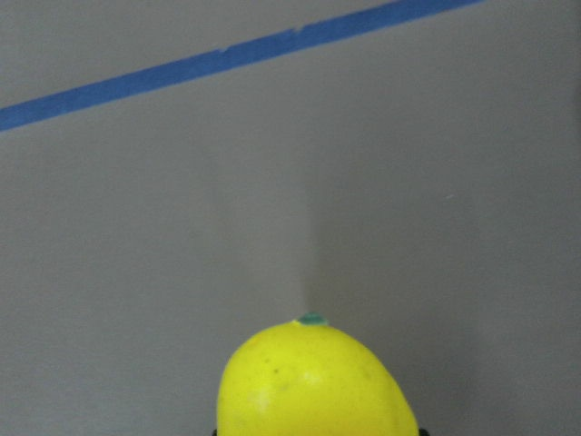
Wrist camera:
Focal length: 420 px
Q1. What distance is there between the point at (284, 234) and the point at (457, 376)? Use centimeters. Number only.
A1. 10.2

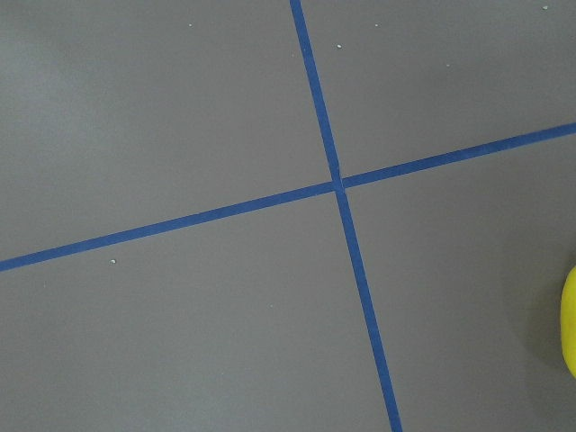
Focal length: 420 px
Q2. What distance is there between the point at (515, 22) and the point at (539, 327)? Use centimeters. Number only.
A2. 28.0

